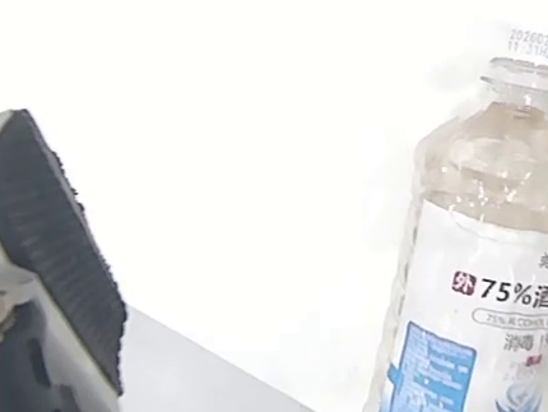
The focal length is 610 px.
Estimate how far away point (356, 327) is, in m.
0.28
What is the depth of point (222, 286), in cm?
29.9
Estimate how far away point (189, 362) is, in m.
1.05
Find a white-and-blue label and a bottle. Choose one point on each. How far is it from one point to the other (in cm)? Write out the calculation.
White-and-blue label: at (486, 292), depth ≈ 20.2 cm
Bottle: at (502, 180), depth ≈ 19.9 cm
Gap in the image plane ≈ 3.8 cm
Depth gap = 20.2 - 19.9 = 0.3 cm
Total distance = √(gap in the image plane² + depth gap²) = √(3.8² + 0.3²) = 3.8 cm
